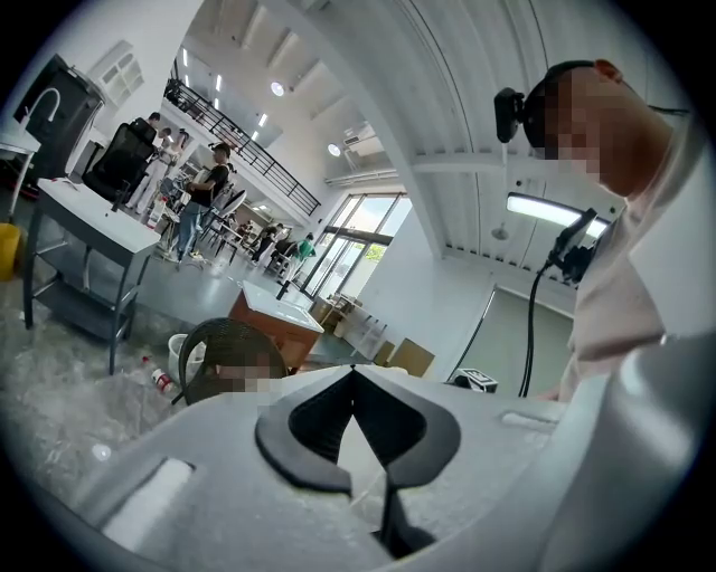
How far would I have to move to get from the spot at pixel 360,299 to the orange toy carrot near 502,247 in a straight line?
Not in frame
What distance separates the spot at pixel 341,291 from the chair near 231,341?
4.04 metres
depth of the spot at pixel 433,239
2.80 metres
